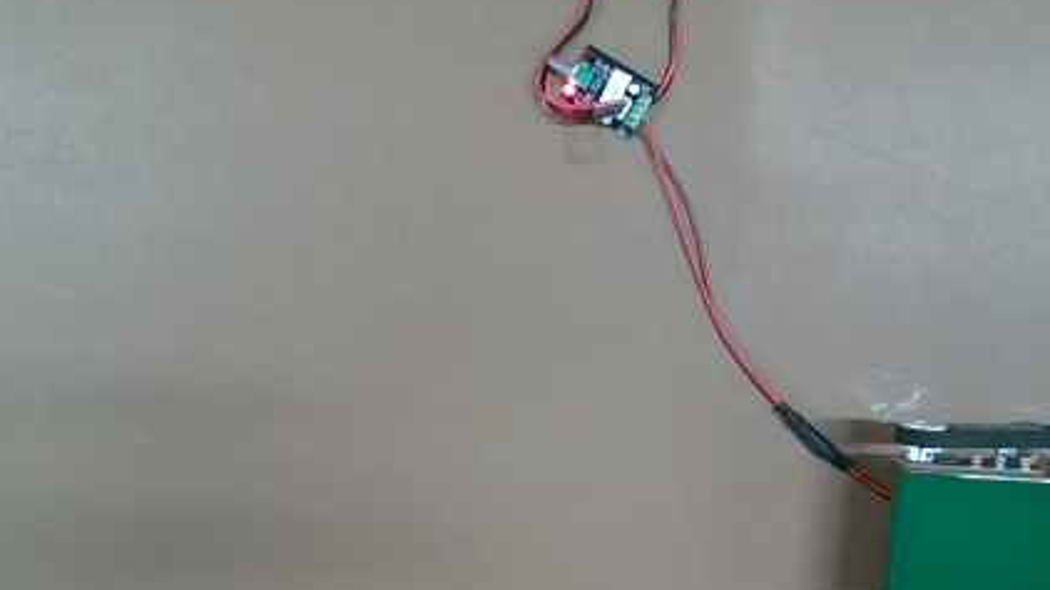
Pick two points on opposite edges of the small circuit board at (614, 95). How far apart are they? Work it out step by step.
Actual size ≈ 5.6 cm
Edge pixels: (563, 65), (646, 115)
Size in the image = √((646 − 563)² + (115 − 65)²) = 97 px
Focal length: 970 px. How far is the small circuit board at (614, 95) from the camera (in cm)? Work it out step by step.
Distance from the camera = focal length × actual size / size in the image = 970 × 5.6 / 97 = 56.0 cm
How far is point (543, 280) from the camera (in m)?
0.589
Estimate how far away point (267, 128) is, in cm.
57.4
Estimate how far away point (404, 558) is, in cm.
61.8
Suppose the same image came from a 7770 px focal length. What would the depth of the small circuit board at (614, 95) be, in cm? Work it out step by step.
Distance from the camera = focal length × actual size / size in the image = 7770 × 5.6 / 97 = 448.6 cm
